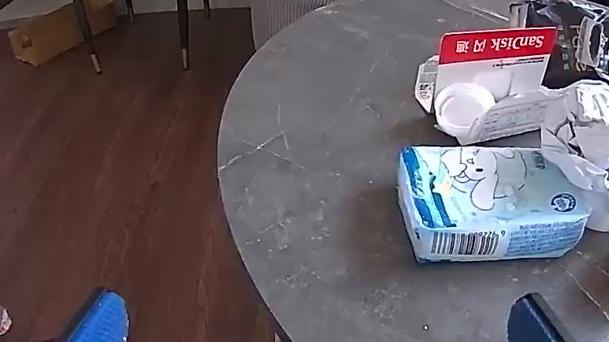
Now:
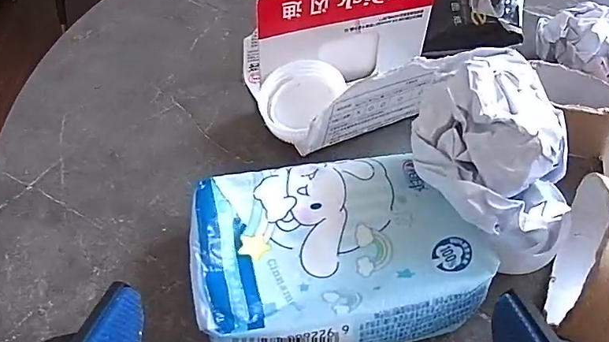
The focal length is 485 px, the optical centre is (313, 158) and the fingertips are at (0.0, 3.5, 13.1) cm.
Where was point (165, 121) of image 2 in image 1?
[360, 117]
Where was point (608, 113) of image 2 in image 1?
out of view
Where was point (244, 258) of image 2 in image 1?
[436, 194]
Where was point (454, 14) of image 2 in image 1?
[564, 62]
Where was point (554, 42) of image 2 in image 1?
out of view
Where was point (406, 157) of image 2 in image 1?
[533, 149]
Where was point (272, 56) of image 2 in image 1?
[445, 77]
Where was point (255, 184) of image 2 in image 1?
[440, 154]
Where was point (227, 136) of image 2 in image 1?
[408, 130]
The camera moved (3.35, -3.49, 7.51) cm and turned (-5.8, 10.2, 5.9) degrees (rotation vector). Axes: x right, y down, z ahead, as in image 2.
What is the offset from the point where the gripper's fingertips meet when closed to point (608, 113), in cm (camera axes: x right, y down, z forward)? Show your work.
In image 1: out of view, so can't triangulate
Estimated depth ~ 16.3 cm
Right of the camera ~ 11.5 cm
Down from the camera ~ -1.8 cm
From the fingertips = (right, down, depth) - fingertips = (11.5, -1.8, 16.3) - (0.0, 3.5, 13.1) = (11.5, -5.3, 3.2) cm
Between the fingers? no
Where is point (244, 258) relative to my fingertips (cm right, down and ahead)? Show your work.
In image 1: (436, 194)
Lens distortion: small
Corrected for the turn = (436, 194) rotated by (5.8, -10.2, -5.9) degrees = (348, 136)
Shift in y = 136 - 258 = -122 px
Pixels from centre = 136 - 158 = -22 px
Depth = (focal length * move down - pixels from centre * move ahead) / shift = (485 * (-3.49) - (-22) * 7.51) / (-122) = (-1692.65 - (-165.22)) / (-122) = -1527.43 / (-122) = 12.5 cm
Right of the camera = (x - centre x) * depth / focal length = (244 - 313) * 12.5 / 485 = -1.8 cm
Down from the camera = (y - centre y) * depth / focal length = (258 - 158) * 12.5 / 485 = 2.6 cm
From the fingertips = (right, down, depth) - fingertips = (-1.8, 2.6, 12.5) - (0.0, 3.5, 13.1) = (-1.8, -0.9, -0.6) cm
Between the fingers? yes
